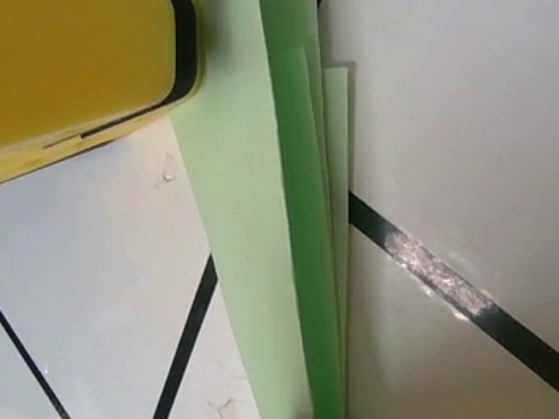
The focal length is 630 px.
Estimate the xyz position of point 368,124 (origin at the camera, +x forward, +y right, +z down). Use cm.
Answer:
(8.5, 1.2, -1.2)

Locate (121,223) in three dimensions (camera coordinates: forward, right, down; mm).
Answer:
(132, -33, 3)

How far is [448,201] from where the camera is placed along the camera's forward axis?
0.256 feet

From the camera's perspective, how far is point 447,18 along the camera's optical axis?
0.076 m

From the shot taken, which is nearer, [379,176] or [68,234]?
[379,176]

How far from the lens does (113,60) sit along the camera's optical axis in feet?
0.254

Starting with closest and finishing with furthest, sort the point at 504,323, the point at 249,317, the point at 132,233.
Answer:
the point at 504,323, the point at 249,317, the point at 132,233

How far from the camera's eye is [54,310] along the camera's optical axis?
0.160 meters

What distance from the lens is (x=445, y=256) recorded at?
3.12 inches

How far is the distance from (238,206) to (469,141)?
40 millimetres

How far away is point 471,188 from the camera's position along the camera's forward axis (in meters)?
0.076

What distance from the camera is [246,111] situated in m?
0.093

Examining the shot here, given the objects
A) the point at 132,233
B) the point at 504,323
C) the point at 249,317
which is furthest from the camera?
the point at 132,233

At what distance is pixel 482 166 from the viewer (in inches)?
2.93

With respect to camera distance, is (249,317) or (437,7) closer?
(437,7)

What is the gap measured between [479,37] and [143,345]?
0.304 ft

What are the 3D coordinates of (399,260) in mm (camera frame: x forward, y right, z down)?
(84, 16, 7)

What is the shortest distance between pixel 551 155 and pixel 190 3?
0.052 m

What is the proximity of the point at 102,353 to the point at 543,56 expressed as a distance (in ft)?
0.380

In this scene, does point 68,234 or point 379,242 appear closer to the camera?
point 379,242

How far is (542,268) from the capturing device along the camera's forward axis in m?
0.071

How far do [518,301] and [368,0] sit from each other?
43mm

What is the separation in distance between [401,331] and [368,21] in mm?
42
